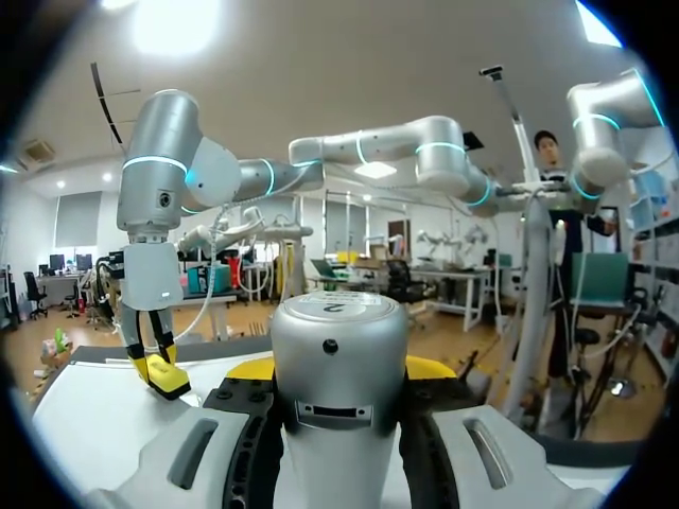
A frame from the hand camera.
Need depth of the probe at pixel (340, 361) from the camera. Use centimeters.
I'd say 6.4 centimeters.
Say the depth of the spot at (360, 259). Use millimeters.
Around 4573 millimeters.
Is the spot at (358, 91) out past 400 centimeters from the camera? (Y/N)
N.
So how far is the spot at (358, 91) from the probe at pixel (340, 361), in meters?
approx 2.521 meters
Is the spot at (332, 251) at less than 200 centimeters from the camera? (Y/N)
N.
